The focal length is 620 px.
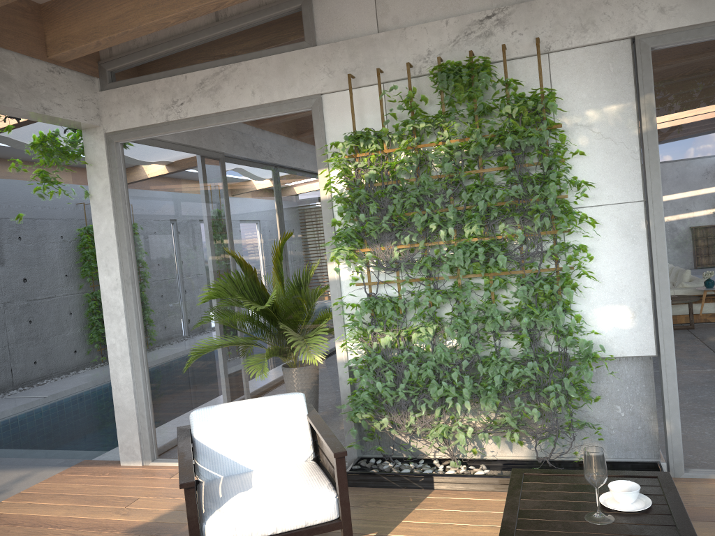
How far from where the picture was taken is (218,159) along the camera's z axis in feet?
15.1

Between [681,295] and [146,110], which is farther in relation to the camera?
[146,110]

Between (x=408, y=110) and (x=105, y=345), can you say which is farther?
(x=105, y=345)

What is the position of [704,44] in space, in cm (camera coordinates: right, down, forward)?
(201, -129, 357)

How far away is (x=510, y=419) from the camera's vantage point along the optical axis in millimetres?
3870

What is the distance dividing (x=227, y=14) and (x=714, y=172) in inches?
134

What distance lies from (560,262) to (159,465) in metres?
3.42

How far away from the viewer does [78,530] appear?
384cm

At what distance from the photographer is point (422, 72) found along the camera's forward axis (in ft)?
13.2

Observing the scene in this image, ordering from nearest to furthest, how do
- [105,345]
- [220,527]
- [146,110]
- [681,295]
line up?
[220,527] < [681,295] < [146,110] < [105,345]

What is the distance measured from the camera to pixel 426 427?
4.08 metres

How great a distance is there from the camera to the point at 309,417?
3555 millimetres

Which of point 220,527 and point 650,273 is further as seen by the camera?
point 650,273

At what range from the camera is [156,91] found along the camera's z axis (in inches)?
184

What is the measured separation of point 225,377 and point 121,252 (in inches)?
50.8

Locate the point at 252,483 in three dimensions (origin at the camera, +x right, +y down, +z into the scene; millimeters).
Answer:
(-546, 1119, 3216)

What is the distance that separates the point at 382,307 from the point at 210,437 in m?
1.37

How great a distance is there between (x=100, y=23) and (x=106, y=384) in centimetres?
617

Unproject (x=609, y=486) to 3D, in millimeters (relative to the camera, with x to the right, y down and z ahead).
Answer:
(1062, 923, 2612)

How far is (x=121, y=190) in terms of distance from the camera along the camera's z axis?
485cm

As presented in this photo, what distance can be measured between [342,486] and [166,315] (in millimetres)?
2382

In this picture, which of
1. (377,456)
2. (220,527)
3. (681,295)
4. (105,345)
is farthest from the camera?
(105,345)

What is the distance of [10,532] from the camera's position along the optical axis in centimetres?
390
